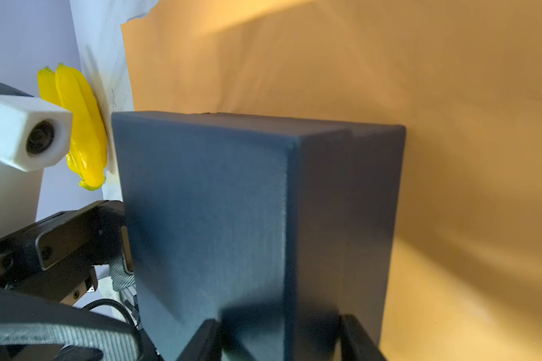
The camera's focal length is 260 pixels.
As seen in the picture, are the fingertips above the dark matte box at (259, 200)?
No.

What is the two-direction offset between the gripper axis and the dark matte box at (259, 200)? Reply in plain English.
0.4 centimeters to the left and 5.1 centimeters up, then it's aligned.

